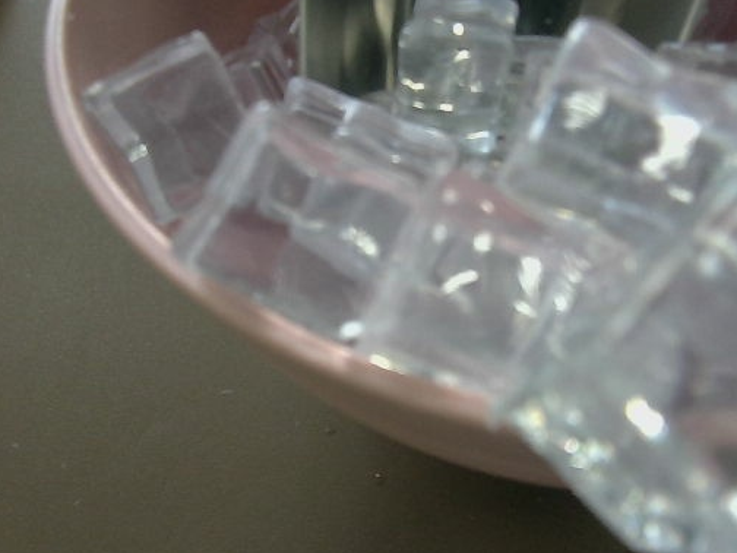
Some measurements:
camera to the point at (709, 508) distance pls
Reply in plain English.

85 mm.

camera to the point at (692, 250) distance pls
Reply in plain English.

97 mm.

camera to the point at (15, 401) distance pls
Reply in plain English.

203 mm.

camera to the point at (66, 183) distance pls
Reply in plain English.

233 mm.

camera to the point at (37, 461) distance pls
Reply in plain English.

195 mm.

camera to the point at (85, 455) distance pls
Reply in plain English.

194 mm.

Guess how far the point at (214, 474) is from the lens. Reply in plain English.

The camera is 188 mm from the point at (214, 474).

